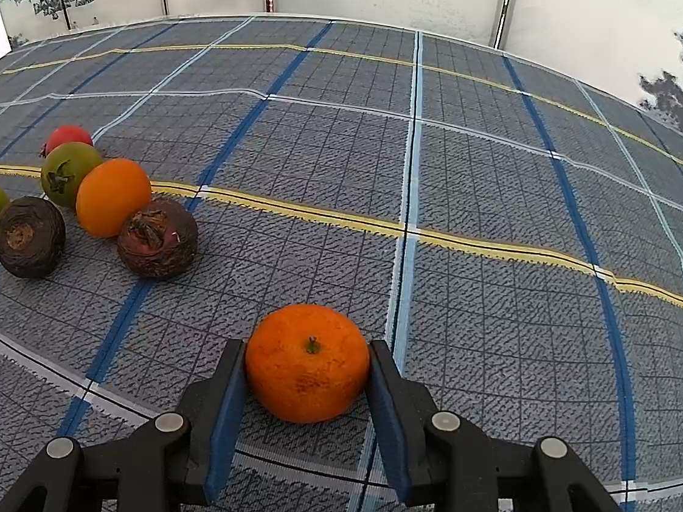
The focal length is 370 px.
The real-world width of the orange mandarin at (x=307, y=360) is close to 36 millimeters.
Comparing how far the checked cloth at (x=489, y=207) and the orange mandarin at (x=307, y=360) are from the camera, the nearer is the orange mandarin.
